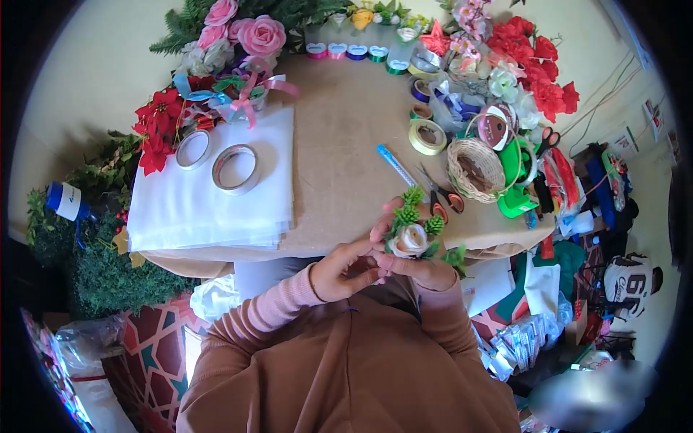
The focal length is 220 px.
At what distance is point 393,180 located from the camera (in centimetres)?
36.5

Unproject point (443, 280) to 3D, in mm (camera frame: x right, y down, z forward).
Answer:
(111, 76, 237)

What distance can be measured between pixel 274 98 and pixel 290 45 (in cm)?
20.2

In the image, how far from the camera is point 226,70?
333mm

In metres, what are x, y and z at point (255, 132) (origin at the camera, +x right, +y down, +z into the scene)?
(-0.171, -0.153, 0.363)

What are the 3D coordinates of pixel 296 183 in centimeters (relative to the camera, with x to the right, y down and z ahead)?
(-8.4, -5.2, 35.0)

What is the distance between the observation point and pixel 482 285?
837mm

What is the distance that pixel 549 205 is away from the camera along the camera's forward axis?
0.382 metres

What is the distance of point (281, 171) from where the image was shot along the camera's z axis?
34.5 centimetres

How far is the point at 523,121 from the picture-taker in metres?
0.392

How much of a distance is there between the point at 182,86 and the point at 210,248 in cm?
30.2

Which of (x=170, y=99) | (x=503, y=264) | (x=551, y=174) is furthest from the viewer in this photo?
(x=503, y=264)

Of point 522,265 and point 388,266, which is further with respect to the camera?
point 522,265

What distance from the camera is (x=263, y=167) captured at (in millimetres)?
342

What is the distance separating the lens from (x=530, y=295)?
0.857 meters

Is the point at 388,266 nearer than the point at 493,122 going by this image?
Yes

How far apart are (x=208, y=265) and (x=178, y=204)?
13.24 inches

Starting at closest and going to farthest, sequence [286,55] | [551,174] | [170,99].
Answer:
[170,99] → [286,55] → [551,174]

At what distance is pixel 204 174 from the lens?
0.331 meters

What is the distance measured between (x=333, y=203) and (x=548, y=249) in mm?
881

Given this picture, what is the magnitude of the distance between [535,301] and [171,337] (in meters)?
1.892

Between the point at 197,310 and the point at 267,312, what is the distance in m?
0.587

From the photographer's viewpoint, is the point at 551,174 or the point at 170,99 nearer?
the point at 170,99
